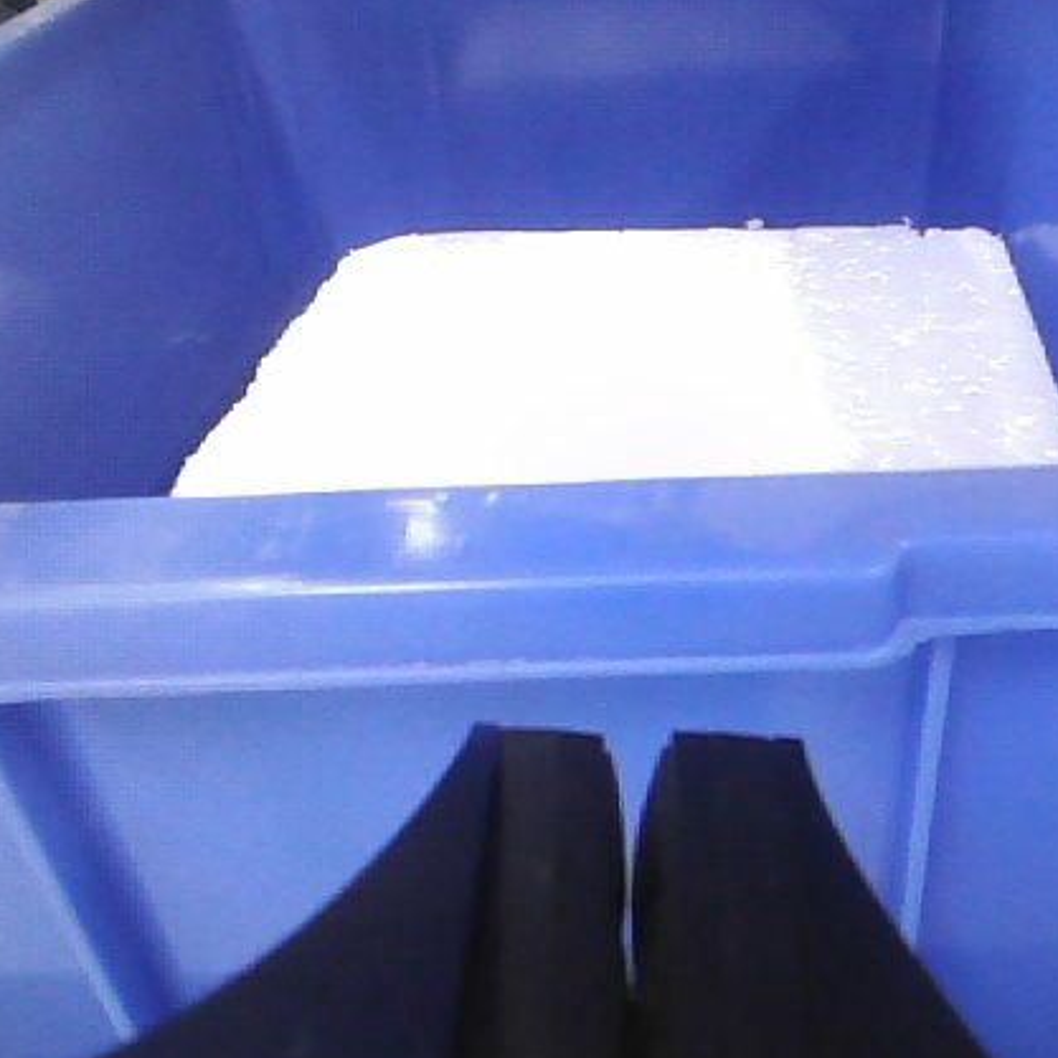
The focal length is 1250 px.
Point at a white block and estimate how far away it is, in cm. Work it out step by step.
Position in the image: (912, 394)
Endpoints: (260, 367), (1036, 338)
Size in pixels = √((1036 − 260)² + (367 − 338)²) = 777 px
True size ≈ 24.4 cm
Distance = focal length × true size ÷ size in pixels = 1250 × 24.4 ÷ 777 = 39.3 cm
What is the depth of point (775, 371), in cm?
37.7
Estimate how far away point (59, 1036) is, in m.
0.232
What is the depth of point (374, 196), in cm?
59.6
